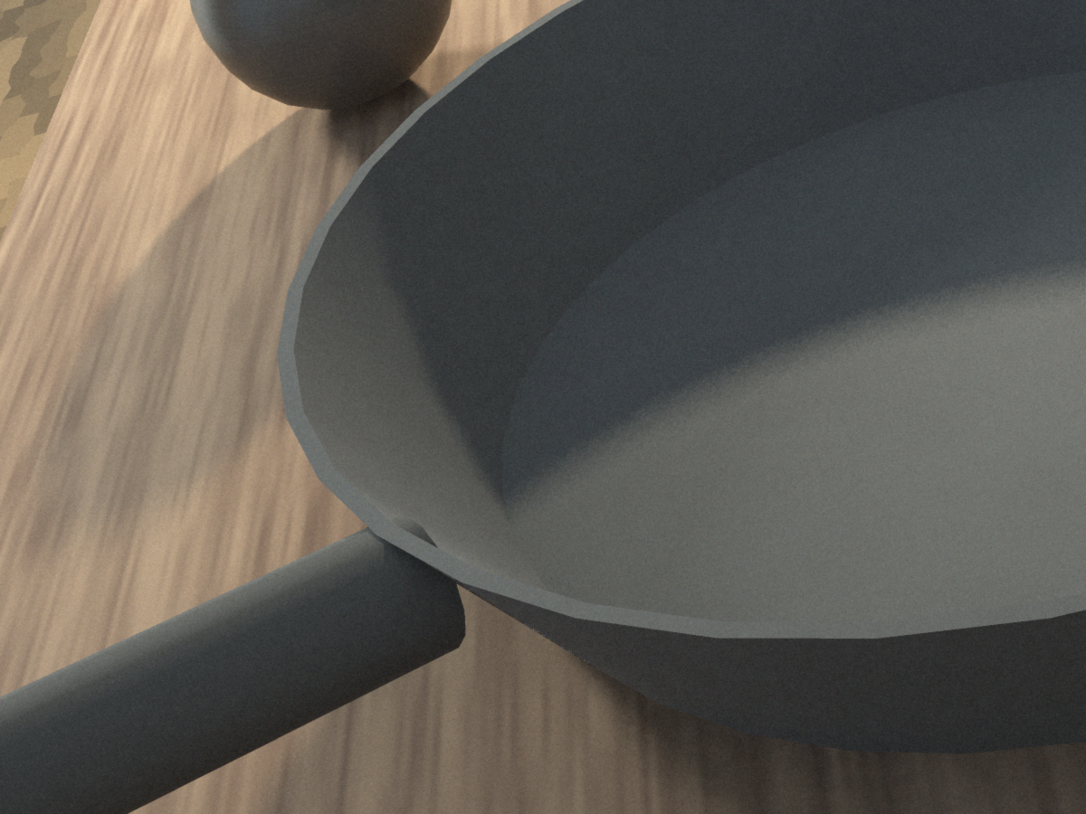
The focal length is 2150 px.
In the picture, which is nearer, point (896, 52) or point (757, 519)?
point (757, 519)

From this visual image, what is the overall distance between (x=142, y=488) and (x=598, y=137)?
117 millimetres

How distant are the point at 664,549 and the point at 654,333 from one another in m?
0.07

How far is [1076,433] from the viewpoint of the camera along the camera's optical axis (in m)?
0.35

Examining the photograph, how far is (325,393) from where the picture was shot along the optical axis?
0.36 meters

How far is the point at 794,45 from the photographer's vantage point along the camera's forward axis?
452 mm

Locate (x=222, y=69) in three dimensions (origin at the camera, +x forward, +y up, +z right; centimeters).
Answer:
(59.5, 9.4, -8.9)

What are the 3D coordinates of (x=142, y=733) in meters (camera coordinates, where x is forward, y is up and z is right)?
(0.287, -0.044, -0.054)

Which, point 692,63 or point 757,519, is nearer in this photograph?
point 757,519

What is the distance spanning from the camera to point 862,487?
13.92 inches

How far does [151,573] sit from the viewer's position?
0.40 metres

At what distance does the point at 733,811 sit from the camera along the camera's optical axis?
0.31 m

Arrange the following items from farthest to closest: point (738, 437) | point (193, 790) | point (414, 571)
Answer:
point (738, 437) → point (193, 790) → point (414, 571)

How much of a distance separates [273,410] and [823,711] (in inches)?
6.94

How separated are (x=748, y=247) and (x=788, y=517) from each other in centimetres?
8.8

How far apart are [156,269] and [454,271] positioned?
12.0 centimetres

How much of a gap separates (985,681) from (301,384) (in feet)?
0.43

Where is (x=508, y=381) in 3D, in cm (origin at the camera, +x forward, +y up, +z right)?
(40.8, 0.5, -0.7)

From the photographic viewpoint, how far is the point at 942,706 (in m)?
0.28

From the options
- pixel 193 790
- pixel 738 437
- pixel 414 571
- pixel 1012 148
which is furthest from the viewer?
pixel 1012 148

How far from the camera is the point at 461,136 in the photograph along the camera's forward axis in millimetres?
426

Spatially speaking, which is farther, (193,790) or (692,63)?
(692,63)

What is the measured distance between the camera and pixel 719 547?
35.2 cm
